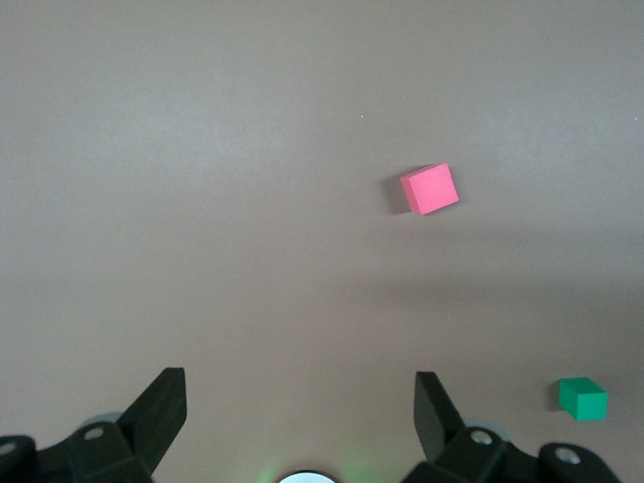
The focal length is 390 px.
Check whether the distance from the camera to the spot at pixel (391, 377) is below 1300 millimetres. Format: JSON Answer: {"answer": true}
I'd like the distance from the camera to the pink cube at (430, 190). Give it in millimetres. A rough figure will do. Format: JSON Answer: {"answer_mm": 571}
Need depth of the green cube at (584, 399) from the camera. Give it in millimetres. A rough figure will do. Format: JSON Answer: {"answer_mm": 643}
Are the camera and the spot at pixel (33, 136) separated by more than 1000 millimetres? Format: JSON Answer: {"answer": false}
Judging from the image, how far is the green cube at (584, 399) from the pink cube at (430, 190)? Give it in millimetres. A rough figure will do. Format: JSON Answer: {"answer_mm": 443}
